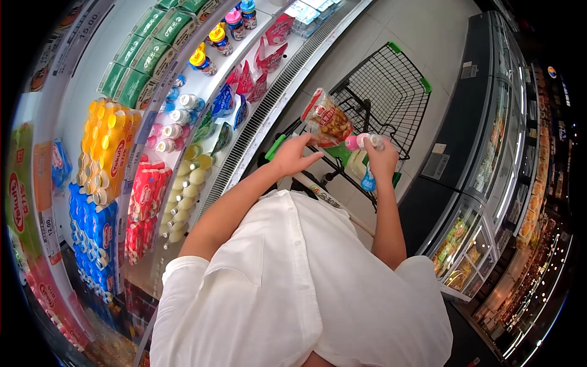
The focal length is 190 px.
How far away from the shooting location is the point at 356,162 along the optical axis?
29.16 inches

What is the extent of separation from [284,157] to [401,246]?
15.50 inches

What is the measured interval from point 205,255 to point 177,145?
0.454 metres

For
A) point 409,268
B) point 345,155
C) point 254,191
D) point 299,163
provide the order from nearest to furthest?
point 409,268, point 254,191, point 299,163, point 345,155

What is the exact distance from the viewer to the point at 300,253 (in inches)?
11.38

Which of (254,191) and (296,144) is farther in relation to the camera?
(296,144)

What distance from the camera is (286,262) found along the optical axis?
274 mm

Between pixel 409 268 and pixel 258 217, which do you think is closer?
pixel 409 268

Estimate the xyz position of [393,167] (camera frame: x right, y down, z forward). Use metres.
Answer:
(0.274, -0.066, 0.470)

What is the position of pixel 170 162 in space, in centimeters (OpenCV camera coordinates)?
(-49.9, -11.6, 63.3)

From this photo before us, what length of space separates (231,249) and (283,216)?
0.116 metres

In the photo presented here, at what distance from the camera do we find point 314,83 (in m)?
1.502

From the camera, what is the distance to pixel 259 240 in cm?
31.5

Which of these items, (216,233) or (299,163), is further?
(299,163)

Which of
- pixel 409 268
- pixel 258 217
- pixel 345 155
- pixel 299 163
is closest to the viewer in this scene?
pixel 409 268

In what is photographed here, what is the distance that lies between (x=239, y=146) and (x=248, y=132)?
3.71 inches

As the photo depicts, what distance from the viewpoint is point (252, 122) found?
0.965 m

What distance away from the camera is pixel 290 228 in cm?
32.7

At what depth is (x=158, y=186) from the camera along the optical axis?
57.9 centimetres

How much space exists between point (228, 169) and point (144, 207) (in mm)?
553

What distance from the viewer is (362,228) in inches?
25.67

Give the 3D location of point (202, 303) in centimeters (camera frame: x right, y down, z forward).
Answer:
(-12.4, 15.0, 19.8)

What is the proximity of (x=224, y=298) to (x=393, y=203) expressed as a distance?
452 mm
